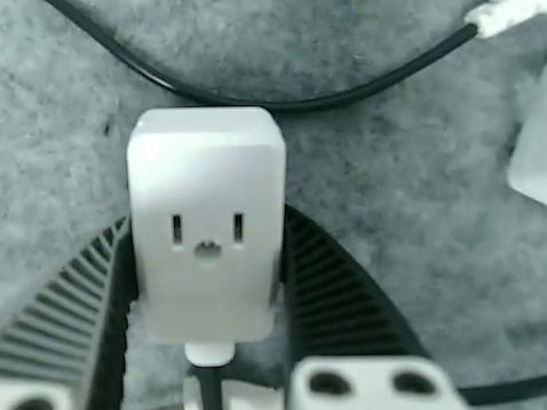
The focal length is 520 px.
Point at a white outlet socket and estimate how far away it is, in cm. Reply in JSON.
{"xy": [206, 195], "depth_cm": 10.4}
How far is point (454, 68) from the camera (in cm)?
14.2
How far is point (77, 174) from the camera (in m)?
0.138
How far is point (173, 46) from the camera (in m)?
0.139
